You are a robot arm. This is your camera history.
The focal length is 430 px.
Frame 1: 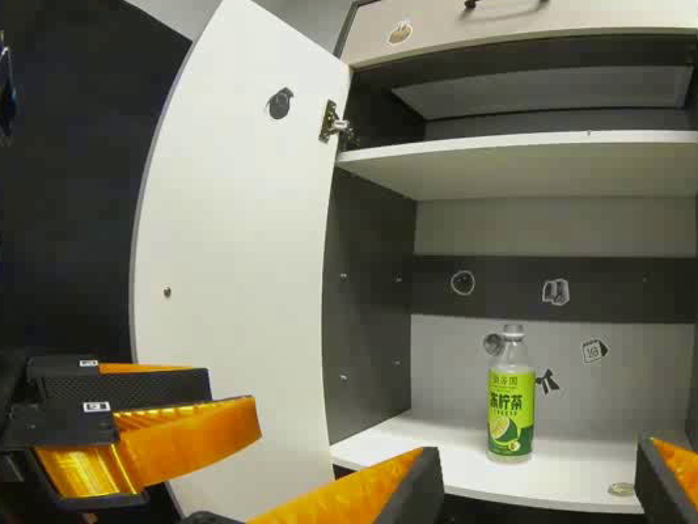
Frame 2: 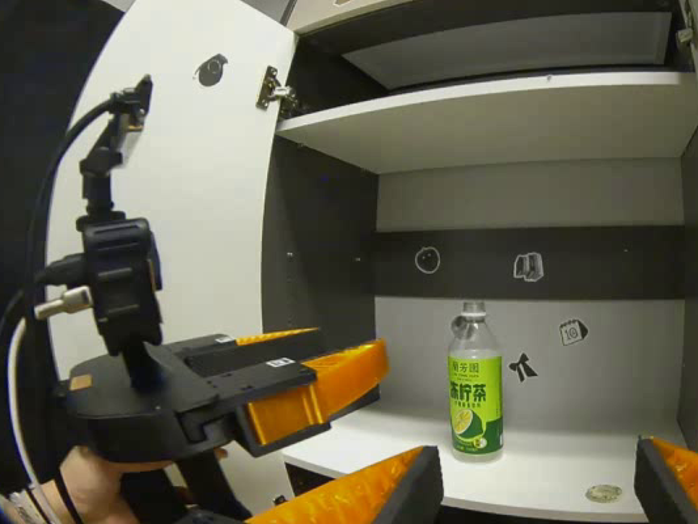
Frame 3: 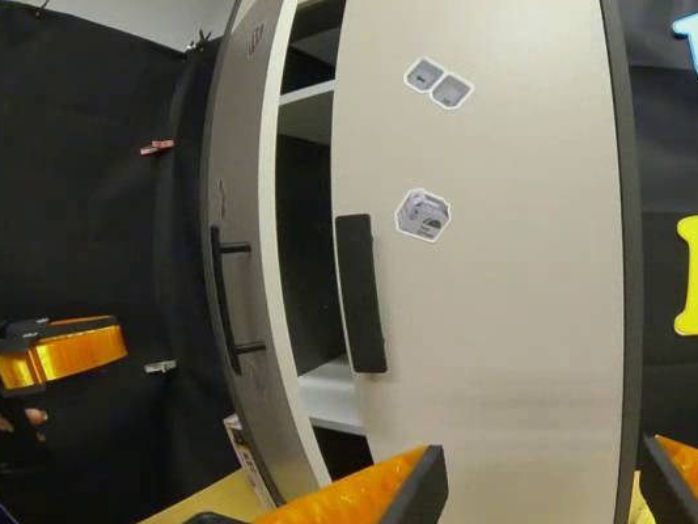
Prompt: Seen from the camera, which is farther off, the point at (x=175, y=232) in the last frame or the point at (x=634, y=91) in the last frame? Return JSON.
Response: {"value": "point at (x=175, y=232) in the last frame"}

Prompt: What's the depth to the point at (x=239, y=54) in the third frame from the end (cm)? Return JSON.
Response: {"value_cm": 39.3}

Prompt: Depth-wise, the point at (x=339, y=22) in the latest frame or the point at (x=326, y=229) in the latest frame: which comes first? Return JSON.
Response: {"value": "point at (x=339, y=22) in the latest frame"}

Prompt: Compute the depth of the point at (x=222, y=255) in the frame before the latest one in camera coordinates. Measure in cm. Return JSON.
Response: {"value_cm": 44.1}

